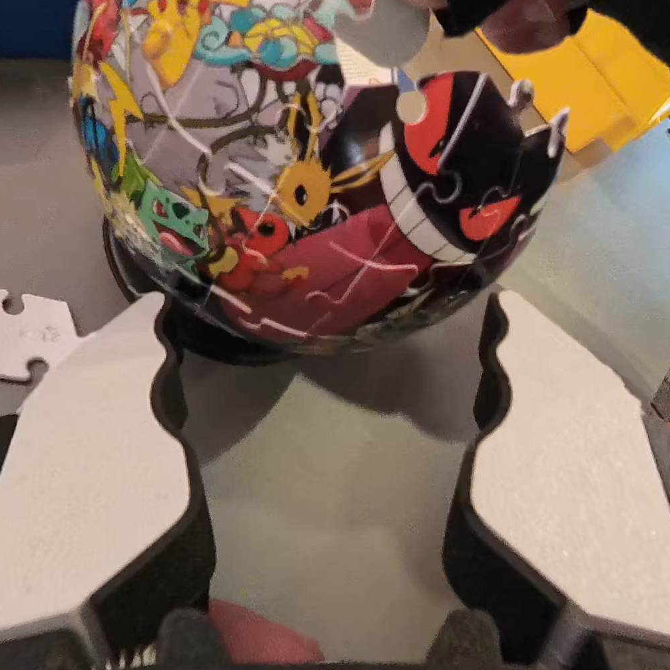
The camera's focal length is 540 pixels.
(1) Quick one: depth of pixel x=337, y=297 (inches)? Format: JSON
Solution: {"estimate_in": 4.4}
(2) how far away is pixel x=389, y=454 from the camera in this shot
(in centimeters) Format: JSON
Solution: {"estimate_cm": 20.2}
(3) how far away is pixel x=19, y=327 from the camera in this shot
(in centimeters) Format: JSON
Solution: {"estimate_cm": 15.2}
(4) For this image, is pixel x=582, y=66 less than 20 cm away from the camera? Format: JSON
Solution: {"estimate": false}
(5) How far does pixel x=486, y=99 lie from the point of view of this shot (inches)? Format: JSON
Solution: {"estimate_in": 4.3}
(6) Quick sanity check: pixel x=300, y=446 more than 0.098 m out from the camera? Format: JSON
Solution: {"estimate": true}
